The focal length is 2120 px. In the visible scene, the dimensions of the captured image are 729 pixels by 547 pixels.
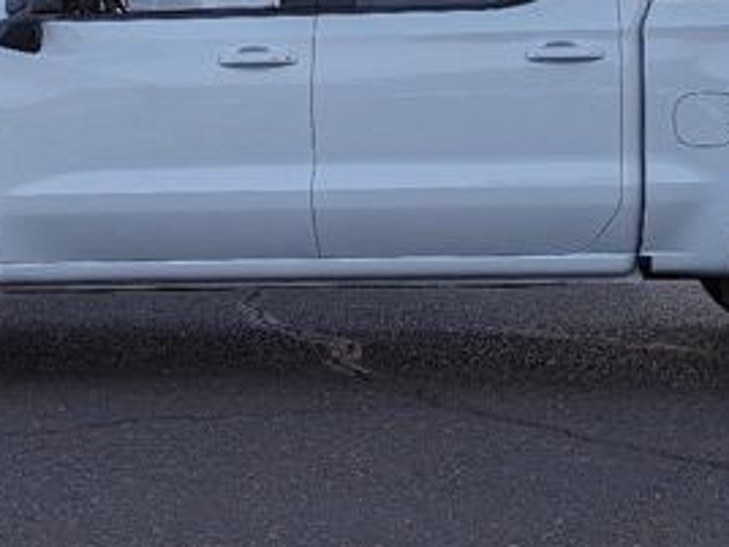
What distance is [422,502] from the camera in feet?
19.7

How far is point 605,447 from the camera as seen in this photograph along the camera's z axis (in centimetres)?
678

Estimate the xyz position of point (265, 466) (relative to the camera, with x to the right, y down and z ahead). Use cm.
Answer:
(-30, 58, 641)

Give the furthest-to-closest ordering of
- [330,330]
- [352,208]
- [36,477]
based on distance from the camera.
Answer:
[330,330] > [352,208] > [36,477]

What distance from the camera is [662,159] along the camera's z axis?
7.44 m

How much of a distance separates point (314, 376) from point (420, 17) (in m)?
1.41

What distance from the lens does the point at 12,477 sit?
624 cm

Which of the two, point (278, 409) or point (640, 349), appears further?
point (640, 349)

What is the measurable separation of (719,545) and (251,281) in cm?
240

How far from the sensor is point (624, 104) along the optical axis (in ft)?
24.3

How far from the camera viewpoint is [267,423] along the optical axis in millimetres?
7048

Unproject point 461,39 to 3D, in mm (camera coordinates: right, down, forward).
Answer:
(340, -822, 7425)

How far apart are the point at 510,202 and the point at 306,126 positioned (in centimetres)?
76

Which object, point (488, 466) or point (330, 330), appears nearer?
point (488, 466)

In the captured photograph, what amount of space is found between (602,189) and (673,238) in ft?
1.04

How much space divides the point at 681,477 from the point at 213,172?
6.64ft

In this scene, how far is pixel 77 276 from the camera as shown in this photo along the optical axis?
7436mm

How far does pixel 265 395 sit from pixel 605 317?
7.89 feet

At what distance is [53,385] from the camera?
25.3ft

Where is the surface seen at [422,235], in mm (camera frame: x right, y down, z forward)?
(204, -133, 7414)

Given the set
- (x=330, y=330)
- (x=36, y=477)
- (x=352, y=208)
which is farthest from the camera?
(x=330, y=330)

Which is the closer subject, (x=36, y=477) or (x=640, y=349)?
(x=36, y=477)

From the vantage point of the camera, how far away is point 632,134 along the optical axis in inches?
293
